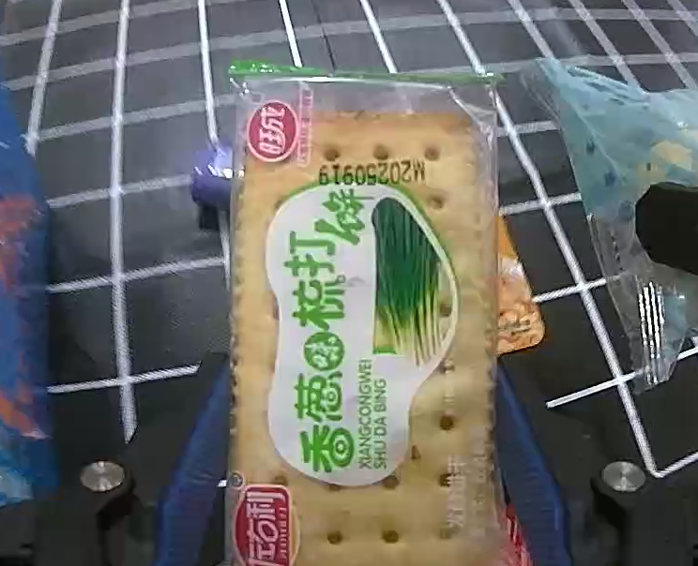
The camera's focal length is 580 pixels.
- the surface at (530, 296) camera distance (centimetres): 24
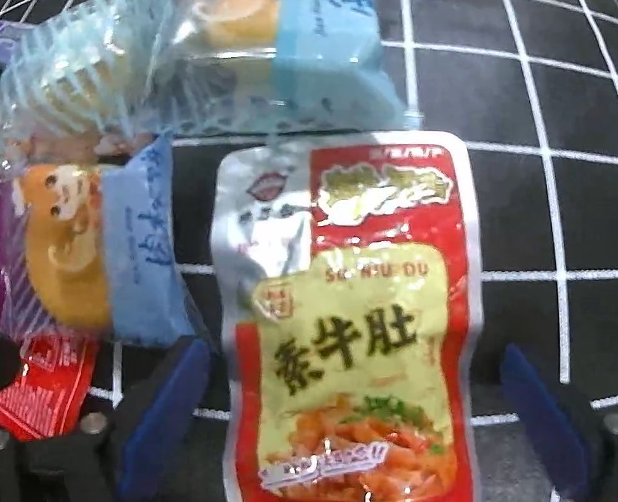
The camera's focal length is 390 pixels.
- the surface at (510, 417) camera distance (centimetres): 10
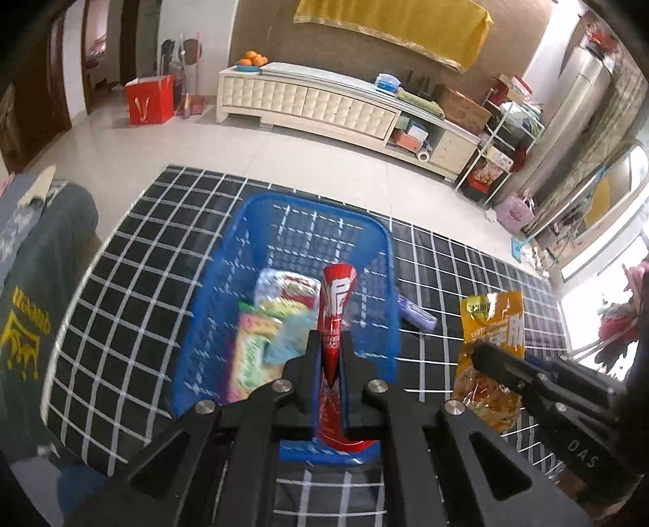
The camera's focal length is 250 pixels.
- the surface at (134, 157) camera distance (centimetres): 99
